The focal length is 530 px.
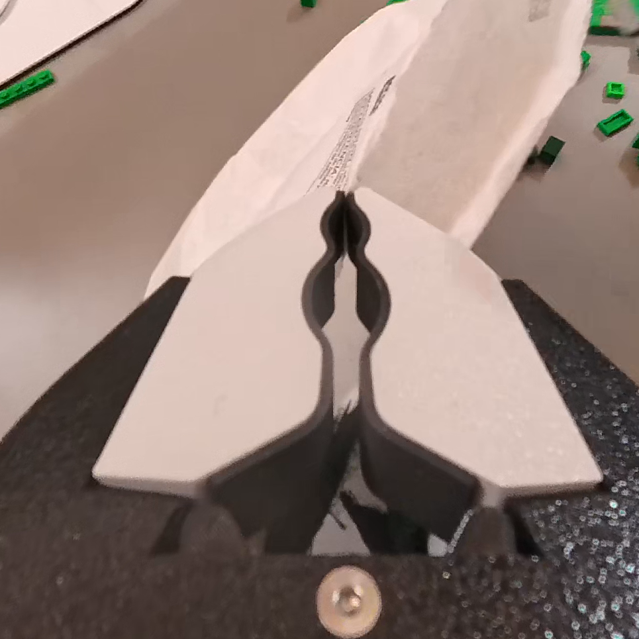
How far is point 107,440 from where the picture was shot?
7.3 centimetres

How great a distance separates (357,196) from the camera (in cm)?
11.7

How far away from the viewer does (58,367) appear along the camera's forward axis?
25.8cm

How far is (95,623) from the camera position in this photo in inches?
2.14

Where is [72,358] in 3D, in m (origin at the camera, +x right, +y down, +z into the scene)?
(-0.113, 0.014, 0.258)

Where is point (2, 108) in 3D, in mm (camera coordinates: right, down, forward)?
(-183, -125, 299)

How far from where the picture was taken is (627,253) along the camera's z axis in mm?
234

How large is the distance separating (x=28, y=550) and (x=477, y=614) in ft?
0.153

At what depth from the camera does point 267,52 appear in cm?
28.6

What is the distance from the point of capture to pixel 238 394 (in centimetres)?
7.8

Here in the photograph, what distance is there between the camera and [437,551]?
0.219 meters

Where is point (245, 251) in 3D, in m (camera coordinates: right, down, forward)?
(-0.014, -0.015, 0.103)

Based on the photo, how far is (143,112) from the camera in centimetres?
28.7
